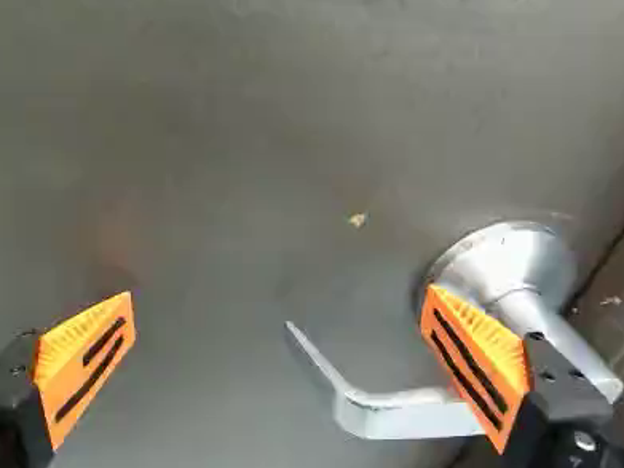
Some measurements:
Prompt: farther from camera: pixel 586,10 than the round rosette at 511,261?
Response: nope

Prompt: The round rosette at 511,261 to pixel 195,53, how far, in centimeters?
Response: 18.1 centimeters

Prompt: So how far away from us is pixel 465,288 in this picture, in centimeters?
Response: 21.1 centimeters

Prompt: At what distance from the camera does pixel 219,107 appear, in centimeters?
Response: 14.5 centimeters

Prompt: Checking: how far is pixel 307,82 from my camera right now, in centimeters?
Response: 14.8 centimeters

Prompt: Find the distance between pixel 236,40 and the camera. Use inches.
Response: 5.3 inches

